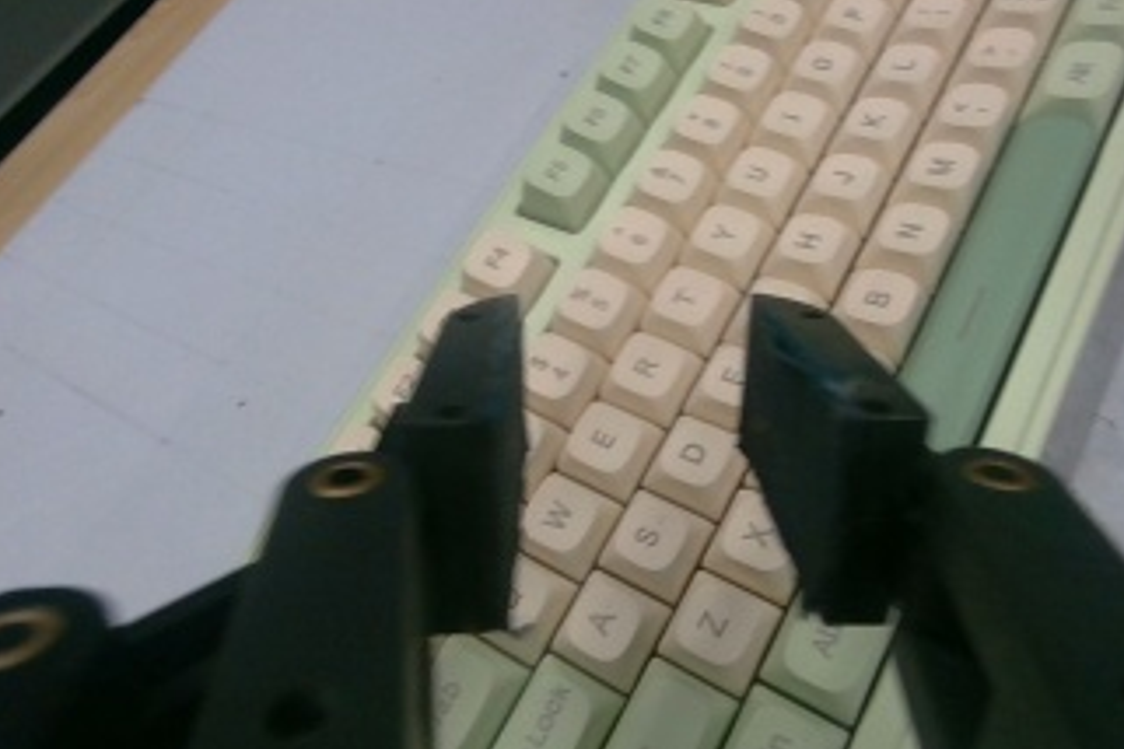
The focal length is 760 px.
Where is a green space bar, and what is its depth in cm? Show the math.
Location: (957, 358)
Edge pixels: (953, 258), (1033, 293)
Span in pixels = sqrt((1033 - 953)**2 + (293 - 258)**2) = 87 px
Physical span ~ 1.7 cm
Distance from the camera = focal length * physical span / span in pixels = 760 * 1.7 / 87 = 14.9 cm
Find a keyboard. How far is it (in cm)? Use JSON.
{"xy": [870, 155], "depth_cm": 17.8}
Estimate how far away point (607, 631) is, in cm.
14.2
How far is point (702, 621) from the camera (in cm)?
13.8
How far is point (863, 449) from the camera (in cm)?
8.0
